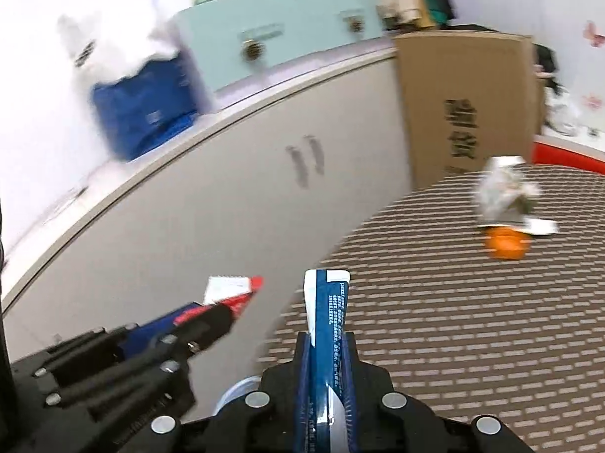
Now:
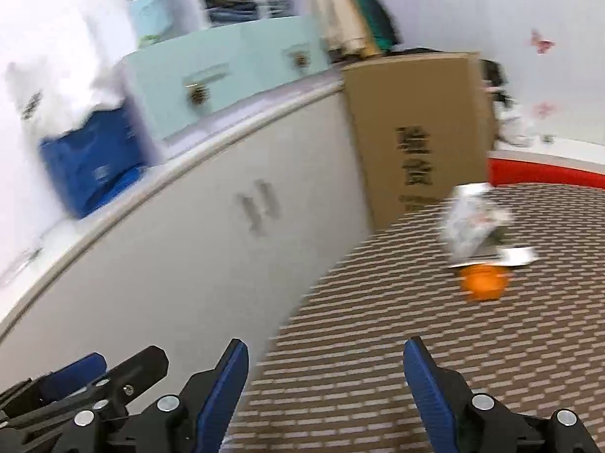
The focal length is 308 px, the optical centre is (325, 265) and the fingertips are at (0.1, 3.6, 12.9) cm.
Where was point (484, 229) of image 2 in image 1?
[510, 196]
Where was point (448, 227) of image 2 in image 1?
[482, 192]
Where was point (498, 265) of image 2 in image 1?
[521, 231]
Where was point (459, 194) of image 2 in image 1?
[494, 164]
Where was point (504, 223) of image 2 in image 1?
[534, 197]
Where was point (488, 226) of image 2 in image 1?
[514, 194]
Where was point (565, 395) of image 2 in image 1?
[558, 366]
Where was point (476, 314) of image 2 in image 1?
[496, 269]
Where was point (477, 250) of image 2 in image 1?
[503, 215]
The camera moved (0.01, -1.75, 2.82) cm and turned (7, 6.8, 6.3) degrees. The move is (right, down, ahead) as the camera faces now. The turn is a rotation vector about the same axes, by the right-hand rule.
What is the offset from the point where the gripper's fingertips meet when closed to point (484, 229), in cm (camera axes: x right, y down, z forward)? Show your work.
Same point in image 1: (510, 196)
Lens distortion: too large to triangulate
Depth by eye ≈ 20.7 cm
Right of the camera ≈ 11.8 cm
Down from the camera ≈ -2.7 cm
From the fingertips = (right, down, depth) − fingertips = (11.8, -2.7, 20.7) − (0.1, 3.6, 12.9) = (11.7, -6.3, 7.8) cm
If I closed now, would that point be between the fingertips? no
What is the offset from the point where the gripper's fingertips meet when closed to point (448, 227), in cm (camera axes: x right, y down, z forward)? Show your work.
Same point in image 1: (482, 192)
Lens distortion: too large to triangulate
Depth by eye ≈ 26.3 cm
Right of the camera ≈ 11.2 cm
Down from the camera ≈ -3.5 cm
From the fingertips = (right, down, depth) − fingertips = (11.2, -3.5, 26.3) − (0.1, 3.6, 12.9) = (11.1, -7.1, 13.4) cm
If I closed now, would that point be between the fingertips? no
